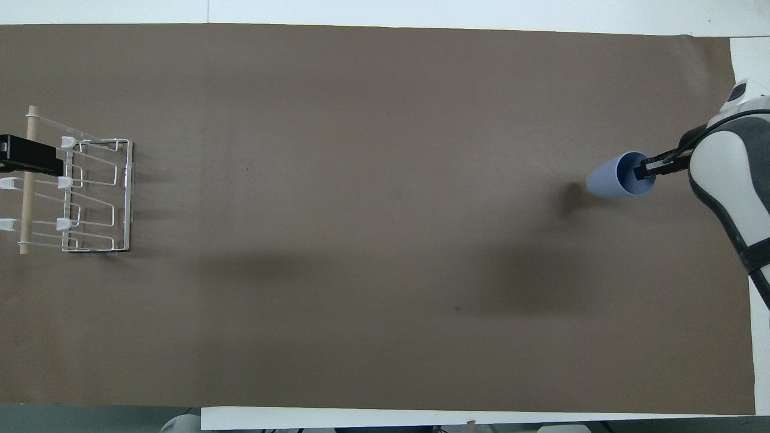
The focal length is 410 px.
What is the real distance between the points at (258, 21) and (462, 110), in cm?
48.1
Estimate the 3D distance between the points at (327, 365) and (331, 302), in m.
0.12
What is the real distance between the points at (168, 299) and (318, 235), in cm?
33.0
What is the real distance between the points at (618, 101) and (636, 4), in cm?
22.7
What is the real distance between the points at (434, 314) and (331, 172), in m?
0.36
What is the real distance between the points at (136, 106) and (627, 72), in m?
1.06
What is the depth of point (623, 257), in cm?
84.4
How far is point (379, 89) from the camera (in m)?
0.88
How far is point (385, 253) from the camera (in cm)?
84.4
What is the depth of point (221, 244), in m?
0.84
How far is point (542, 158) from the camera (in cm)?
86.8
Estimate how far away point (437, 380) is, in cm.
82.1
